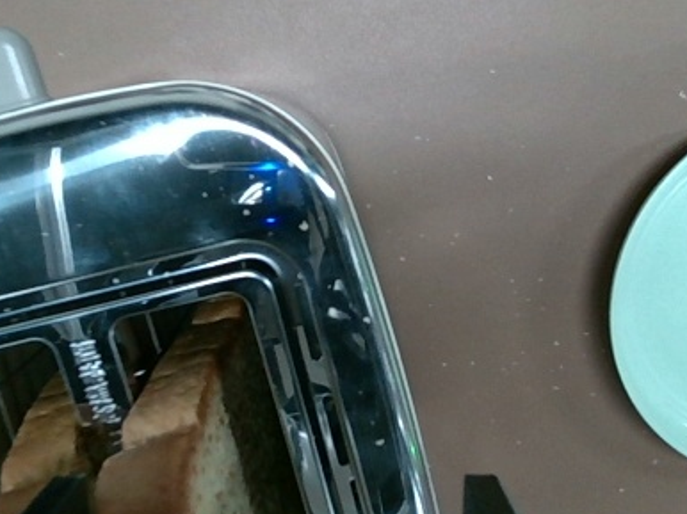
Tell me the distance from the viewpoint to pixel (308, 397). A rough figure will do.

18 cm or so.

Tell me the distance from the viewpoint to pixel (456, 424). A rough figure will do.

38 cm or so.

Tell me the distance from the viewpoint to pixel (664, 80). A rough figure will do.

35 cm or so.

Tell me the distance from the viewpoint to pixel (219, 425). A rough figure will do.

18 cm or so.

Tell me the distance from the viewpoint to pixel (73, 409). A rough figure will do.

18 cm or so.

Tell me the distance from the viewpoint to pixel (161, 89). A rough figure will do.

17 cm or so.

